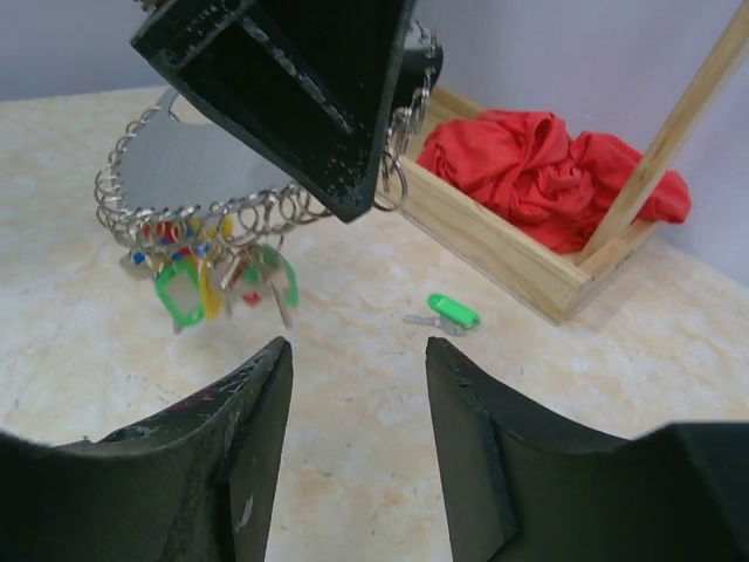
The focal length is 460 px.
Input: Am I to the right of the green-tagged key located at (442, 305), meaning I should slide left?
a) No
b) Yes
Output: a
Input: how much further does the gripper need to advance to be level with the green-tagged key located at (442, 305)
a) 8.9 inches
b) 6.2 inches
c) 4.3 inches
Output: b
